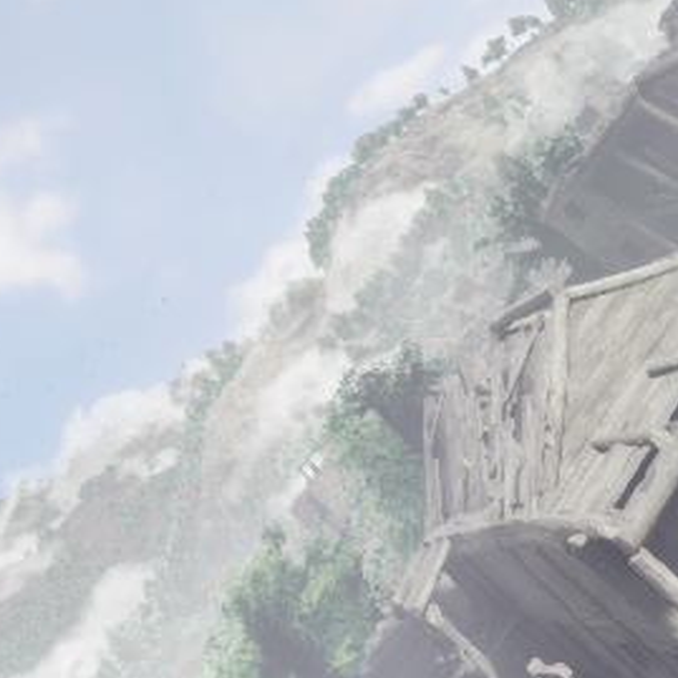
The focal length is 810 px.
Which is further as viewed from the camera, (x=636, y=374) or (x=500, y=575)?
(x=500, y=575)

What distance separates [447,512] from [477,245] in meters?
19.3

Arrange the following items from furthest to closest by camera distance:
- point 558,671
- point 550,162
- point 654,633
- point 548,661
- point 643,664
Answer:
point 550,162 → point 548,661 → point 643,664 → point 654,633 → point 558,671

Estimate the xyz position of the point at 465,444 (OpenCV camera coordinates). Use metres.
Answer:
(3.98, 3.19, 28.09)

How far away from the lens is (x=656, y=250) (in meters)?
36.4

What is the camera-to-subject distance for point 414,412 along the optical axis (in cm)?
3987

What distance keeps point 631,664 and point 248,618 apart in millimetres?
20268

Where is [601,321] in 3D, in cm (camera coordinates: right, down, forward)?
(625, -64, 2066)

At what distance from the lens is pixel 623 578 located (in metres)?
18.7

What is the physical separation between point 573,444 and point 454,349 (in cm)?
5804

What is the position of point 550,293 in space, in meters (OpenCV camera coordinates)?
(5.01, -1.29, 20.30)

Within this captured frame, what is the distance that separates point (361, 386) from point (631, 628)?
22.4 m

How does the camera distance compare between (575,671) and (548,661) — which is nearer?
(575,671)

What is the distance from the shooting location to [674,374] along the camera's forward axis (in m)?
19.3

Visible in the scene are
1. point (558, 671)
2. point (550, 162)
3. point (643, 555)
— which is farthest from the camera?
point (550, 162)

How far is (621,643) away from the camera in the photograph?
2241cm

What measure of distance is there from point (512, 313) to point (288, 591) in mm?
21733

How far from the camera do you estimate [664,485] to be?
1732cm

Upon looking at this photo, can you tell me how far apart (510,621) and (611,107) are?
21.5 meters

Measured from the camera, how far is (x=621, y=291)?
2094cm

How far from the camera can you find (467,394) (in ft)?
92.2

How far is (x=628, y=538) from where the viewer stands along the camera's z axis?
17.0 m

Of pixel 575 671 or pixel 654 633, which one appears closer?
pixel 654 633
